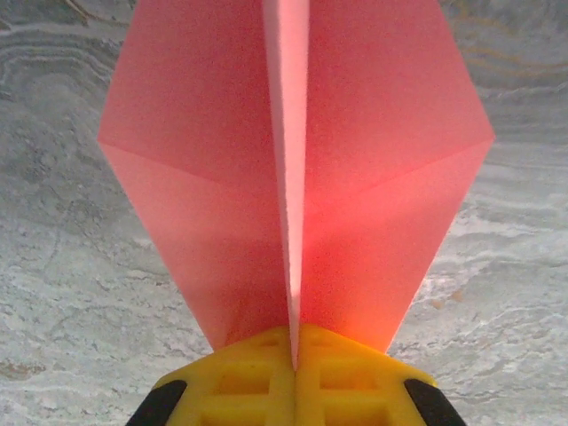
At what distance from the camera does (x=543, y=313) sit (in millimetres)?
125

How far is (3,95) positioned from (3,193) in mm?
29

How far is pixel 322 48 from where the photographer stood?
0.255 feet

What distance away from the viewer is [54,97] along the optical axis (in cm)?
10.0

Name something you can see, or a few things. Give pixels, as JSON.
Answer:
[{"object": "paper plane", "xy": [293, 160]}]

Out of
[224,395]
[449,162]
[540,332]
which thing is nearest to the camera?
[224,395]

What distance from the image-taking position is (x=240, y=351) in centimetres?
7.5

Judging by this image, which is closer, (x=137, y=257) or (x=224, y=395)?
(x=224, y=395)

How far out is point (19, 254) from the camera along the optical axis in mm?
109

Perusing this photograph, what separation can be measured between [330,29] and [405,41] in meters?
0.017

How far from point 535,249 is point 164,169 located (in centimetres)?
12.3

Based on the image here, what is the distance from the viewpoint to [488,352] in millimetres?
127

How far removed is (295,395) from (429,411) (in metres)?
0.021

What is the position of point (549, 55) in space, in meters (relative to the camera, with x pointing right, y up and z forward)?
(0.081, 0.049, 0.106)

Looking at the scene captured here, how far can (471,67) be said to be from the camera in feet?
0.346

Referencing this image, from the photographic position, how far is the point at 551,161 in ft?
0.372

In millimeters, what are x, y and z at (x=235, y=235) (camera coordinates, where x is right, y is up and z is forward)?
(-13, -5, 84)

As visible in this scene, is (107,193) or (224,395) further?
(107,193)
